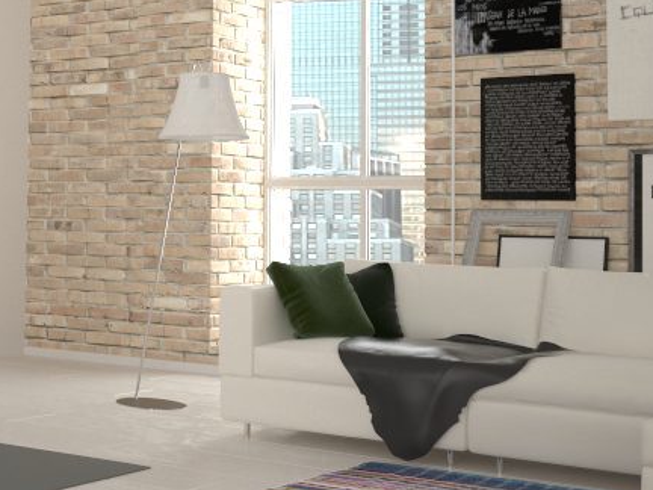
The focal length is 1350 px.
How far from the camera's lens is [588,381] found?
17.8ft

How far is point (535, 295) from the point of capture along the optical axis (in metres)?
6.35

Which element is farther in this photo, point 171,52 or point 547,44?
point 171,52

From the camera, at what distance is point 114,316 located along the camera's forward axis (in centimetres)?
905

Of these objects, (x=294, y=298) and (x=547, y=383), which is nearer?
(x=547, y=383)

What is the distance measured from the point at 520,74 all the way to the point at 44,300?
365 centimetres

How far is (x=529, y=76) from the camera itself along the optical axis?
25.2 feet

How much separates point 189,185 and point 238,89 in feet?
2.39

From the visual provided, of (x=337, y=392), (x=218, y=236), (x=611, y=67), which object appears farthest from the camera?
(x=218, y=236)

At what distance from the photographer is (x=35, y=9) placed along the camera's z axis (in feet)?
30.7

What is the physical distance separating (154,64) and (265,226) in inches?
52.4

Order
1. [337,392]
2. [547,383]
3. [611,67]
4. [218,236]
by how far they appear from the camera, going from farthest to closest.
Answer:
[218,236] → [611,67] → [337,392] → [547,383]

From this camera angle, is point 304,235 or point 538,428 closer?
point 538,428

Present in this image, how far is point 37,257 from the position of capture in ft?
30.7

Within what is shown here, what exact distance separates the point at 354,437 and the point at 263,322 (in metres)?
0.68

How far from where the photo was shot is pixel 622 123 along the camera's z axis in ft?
24.6

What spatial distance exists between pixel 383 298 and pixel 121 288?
9.72 feet

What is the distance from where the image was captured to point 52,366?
8717 mm

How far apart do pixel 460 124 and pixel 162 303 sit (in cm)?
230

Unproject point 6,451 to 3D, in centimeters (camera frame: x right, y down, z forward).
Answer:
(-129, 85, 545)

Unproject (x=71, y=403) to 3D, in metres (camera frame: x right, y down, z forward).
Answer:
(-1.32, 0.84, 7.05)

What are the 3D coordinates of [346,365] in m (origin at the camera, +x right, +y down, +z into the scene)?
(0.07, 0.50, 5.85)

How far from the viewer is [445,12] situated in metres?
7.94
